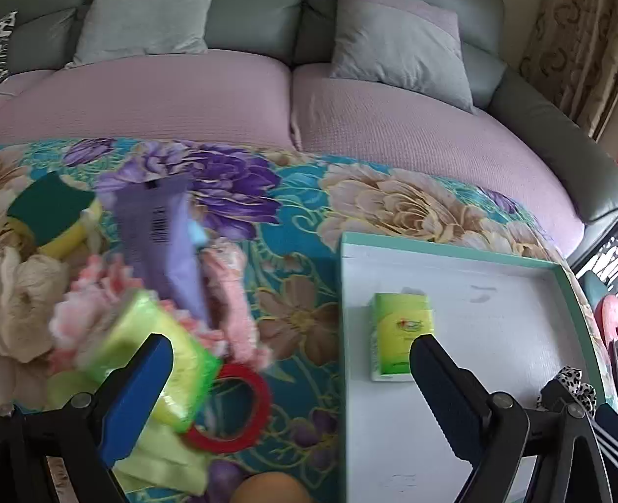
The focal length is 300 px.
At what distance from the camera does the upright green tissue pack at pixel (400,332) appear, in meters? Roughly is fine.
Around 0.20 meters.

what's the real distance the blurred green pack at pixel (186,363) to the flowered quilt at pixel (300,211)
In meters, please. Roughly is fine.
Around 0.19 meters.

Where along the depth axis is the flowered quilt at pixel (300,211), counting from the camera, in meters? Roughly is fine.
Around 0.29 meters.

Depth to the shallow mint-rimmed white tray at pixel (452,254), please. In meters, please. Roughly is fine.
Around 0.26 meters.

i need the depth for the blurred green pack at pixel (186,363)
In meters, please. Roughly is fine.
Around 0.13 meters.

